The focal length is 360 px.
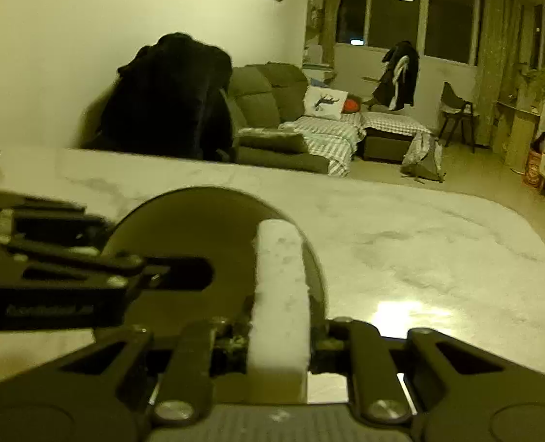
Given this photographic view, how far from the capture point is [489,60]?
11.549ft

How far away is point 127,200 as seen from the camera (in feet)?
1.315

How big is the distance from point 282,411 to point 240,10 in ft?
7.822

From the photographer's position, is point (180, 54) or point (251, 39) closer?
point (180, 54)

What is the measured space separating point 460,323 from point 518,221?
10.42 inches

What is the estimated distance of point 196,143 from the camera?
106.2 cm

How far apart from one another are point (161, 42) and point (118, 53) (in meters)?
0.208

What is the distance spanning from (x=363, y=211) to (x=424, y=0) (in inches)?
173.44

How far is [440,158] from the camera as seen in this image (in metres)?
2.841

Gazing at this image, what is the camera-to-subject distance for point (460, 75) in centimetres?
374.3

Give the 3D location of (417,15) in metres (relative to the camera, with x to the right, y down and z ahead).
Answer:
(1.711, -2.456, 3.602)

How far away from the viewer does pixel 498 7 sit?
10.529 feet

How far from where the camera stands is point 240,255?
8.45 inches

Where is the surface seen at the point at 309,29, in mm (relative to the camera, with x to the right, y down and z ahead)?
(387, -2061, 3533)

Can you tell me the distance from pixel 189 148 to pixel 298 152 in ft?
1.487

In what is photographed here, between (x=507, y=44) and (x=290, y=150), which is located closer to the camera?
(x=290, y=150)

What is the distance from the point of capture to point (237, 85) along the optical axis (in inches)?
75.18

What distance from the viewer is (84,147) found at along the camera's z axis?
102.2 centimetres

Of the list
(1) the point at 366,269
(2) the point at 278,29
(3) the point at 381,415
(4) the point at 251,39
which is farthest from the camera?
(2) the point at 278,29

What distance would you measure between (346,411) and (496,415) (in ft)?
0.096

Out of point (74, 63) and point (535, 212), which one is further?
point (535, 212)

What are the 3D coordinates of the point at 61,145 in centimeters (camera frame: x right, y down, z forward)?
(-65.4, -23.1, 97.6)

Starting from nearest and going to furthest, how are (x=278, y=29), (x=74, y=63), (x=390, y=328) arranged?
(x=390, y=328), (x=74, y=63), (x=278, y=29)
